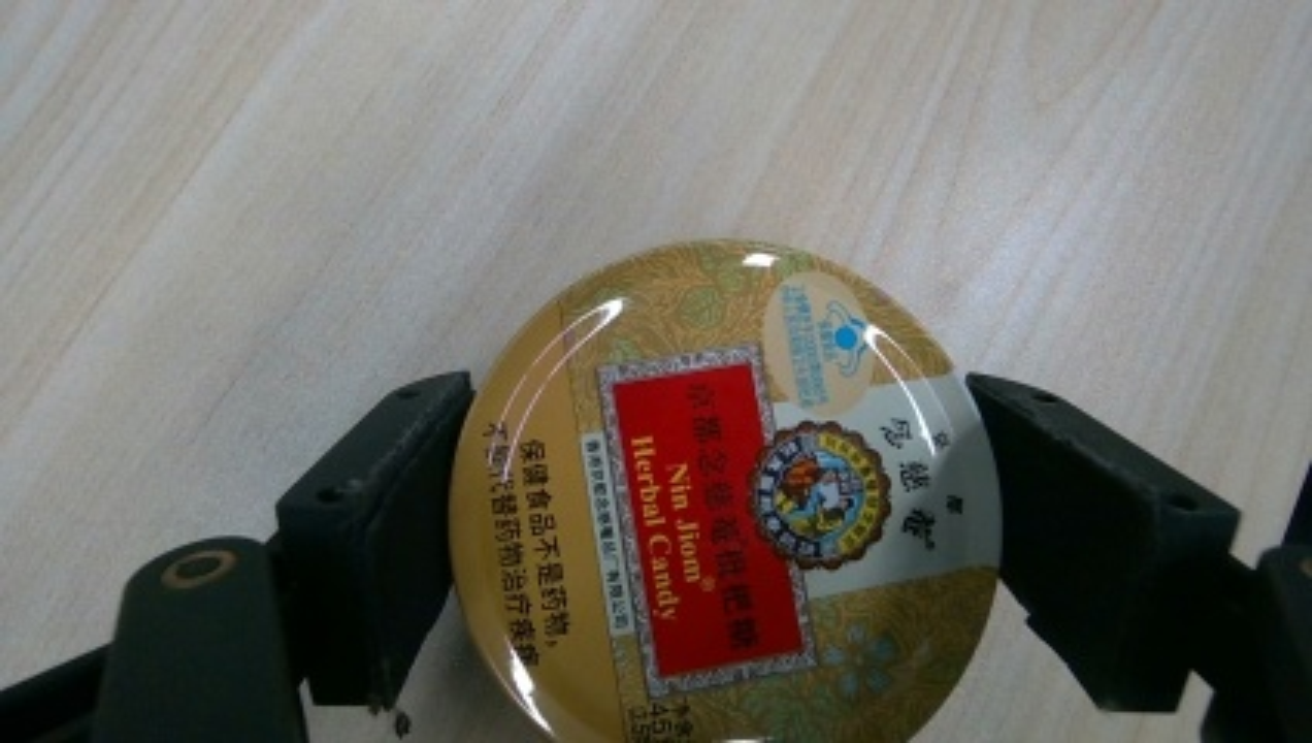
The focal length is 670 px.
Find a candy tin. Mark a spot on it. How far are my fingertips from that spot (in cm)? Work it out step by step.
Where the fingertips would meet: at (713, 416), depth ≈ 11.4 cm
Candy tin: at (725, 530), depth ≈ 8.5 cm
Forward = object depth - fingertip depth = 8.5 - 11.4 = -2.9 cm
Right of the fingertips ≈ -0.1 cm
Down from the fingertips ≈ 1.3 cm
Distance = sqrt(forward^2 + right^2 + down^2) = sqrt((-2.9)^2 + (-0.1)^2 + 1.3^2) = 3.2 cm
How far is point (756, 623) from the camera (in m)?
0.083
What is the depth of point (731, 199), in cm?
11.6
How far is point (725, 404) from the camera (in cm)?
8.6
